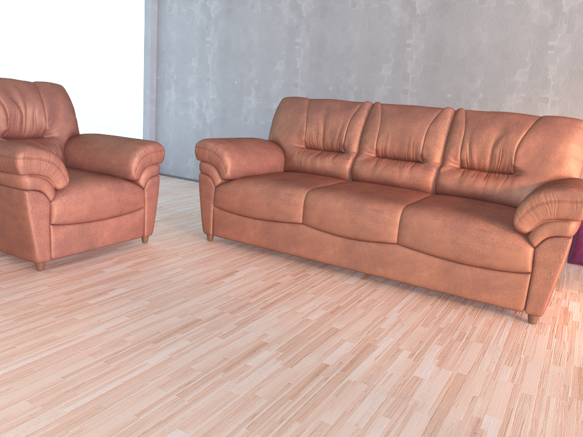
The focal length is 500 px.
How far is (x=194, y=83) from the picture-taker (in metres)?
5.29

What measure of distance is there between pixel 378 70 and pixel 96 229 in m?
2.71

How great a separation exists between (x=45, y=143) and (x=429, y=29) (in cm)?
296

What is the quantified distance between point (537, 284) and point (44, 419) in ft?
6.63

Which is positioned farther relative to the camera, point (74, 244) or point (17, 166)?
point (74, 244)

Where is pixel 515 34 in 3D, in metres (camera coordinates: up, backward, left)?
(1.36, -3.72, -1.65)

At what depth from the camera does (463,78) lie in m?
3.95

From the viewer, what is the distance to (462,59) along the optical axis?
12.9ft

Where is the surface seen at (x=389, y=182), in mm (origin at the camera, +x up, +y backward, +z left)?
(223, -3170, -613)

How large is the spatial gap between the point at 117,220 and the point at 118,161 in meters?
0.35

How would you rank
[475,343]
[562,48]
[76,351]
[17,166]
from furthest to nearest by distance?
[562,48]
[17,166]
[475,343]
[76,351]

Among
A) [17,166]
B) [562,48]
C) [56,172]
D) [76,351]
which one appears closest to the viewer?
[76,351]

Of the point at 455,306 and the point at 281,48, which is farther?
the point at 281,48

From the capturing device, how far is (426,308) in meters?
2.44

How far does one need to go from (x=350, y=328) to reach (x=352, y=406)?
0.58 meters

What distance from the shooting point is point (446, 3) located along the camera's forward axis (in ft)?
12.9

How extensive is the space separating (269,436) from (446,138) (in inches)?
89.4

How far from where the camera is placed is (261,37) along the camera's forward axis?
15.8 ft

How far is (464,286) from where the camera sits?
245 centimetres

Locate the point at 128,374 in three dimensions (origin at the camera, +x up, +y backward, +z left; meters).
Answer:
(-0.51, -1.66, 0.54)

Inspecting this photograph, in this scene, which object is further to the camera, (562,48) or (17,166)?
(562,48)

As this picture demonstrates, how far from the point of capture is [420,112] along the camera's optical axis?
3.22 m

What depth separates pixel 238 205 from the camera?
304 centimetres
